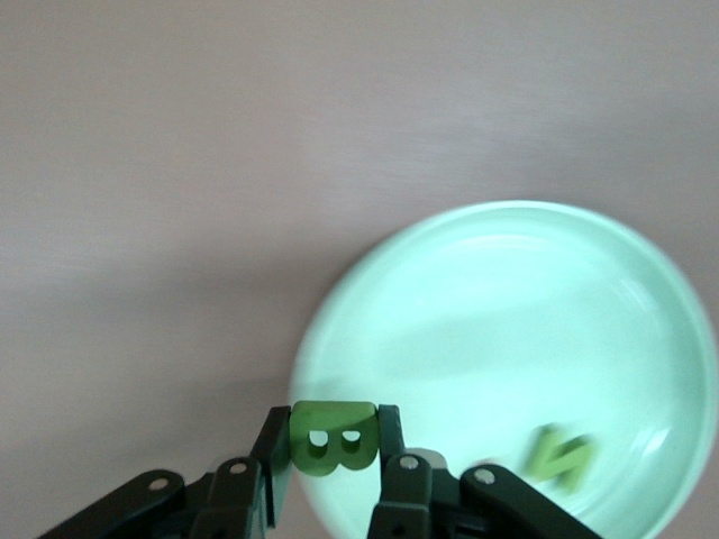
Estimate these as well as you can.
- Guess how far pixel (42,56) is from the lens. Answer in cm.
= 20.0
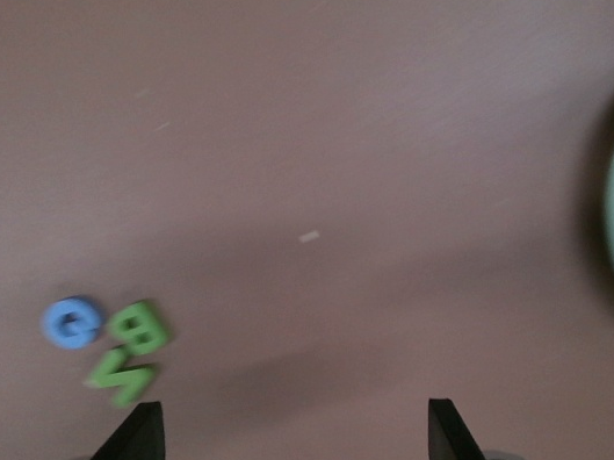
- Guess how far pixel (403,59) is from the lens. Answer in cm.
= 25.7
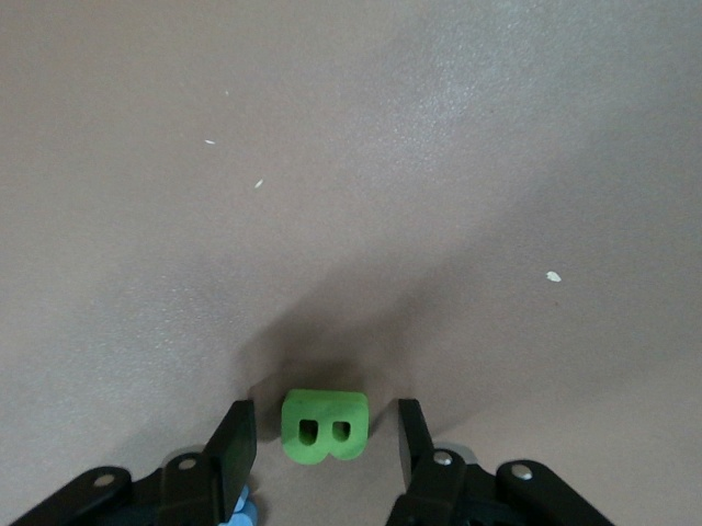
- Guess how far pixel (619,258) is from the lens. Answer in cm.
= 14.9
